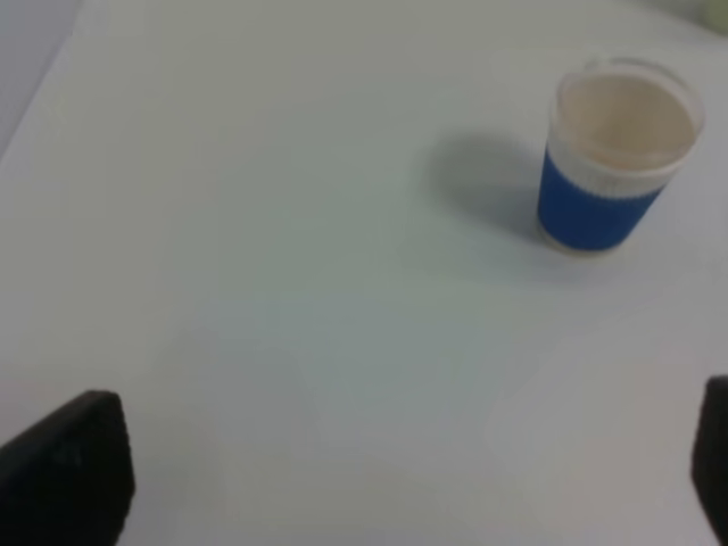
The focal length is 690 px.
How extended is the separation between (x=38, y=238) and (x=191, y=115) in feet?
0.419

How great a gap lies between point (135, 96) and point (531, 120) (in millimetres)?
266

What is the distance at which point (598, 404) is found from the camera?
13.40 inches

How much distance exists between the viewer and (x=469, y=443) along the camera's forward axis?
0.326m

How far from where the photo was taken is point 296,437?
32.5 cm

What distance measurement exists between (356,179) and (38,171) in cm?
19.5

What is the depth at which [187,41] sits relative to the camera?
50.2cm

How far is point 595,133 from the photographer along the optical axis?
35.7cm

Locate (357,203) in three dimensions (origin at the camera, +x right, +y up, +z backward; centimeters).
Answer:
(-0.8, 4.5, -41.7)

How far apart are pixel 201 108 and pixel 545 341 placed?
27.1cm

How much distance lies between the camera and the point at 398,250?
39.6 cm

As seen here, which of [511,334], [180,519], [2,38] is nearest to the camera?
[180,519]

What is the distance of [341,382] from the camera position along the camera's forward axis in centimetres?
34.3

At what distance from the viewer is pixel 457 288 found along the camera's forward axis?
0.381 m

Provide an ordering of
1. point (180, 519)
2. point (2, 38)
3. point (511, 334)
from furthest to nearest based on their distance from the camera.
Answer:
point (2, 38), point (511, 334), point (180, 519)

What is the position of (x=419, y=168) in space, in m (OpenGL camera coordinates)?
(0.031, 0.068, -0.434)

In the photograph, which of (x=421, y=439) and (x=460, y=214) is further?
(x=460, y=214)

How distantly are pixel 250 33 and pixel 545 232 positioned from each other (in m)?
0.265

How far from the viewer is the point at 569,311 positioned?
0.373 metres

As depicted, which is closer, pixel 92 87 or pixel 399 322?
pixel 399 322

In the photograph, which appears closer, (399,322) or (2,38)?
(399,322)

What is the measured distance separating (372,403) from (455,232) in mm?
121

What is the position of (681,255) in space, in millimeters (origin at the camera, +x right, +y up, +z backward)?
(177, 13, -396)
